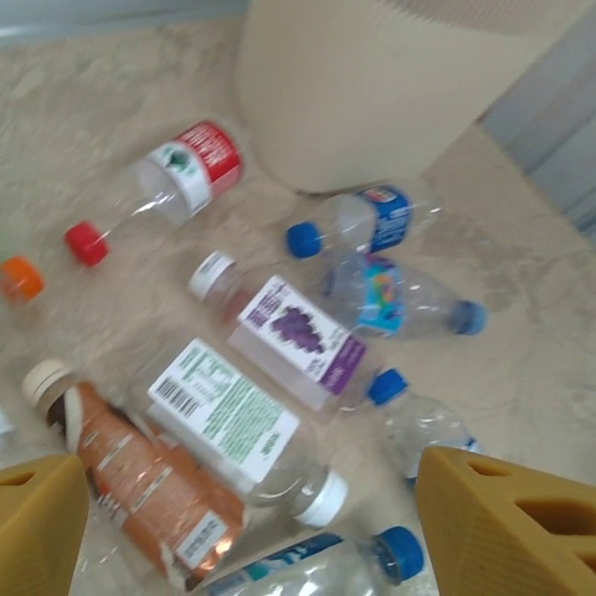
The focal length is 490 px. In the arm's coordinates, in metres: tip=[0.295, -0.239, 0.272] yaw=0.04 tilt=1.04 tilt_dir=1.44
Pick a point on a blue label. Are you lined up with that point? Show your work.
Blue label: at (392, 205)
Going straight down, the gripper lands at: (128, 554)
Gap right in the picture ~ 0.189 m
Gap up in the picture ~ 0.279 m
Picture right, in the arm's axes = (cos(yaw), sin(yaw)) = (cos(0.04), sin(0.04)) = (0.999, 0.040)
Picture up, in the arm's axes = (-sin(yaw), cos(yaw)) = (-0.040, 0.999)
Move = gap right * picture right + gap up * picture up = 0.189 * (0.999, 0.040) + 0.279 * (-0.040, 0.999) = (0.178, 0.286) m
Goal = tip + move = (0.295, -0.239) + (0.178, 0.286) = (0.473, 0.047) m
Length of the move = sqrt(0.178**2 + 0.286**2) = 0.337 m
Lined up (within 0.02 m)? 0.337 >= 0.02, so no
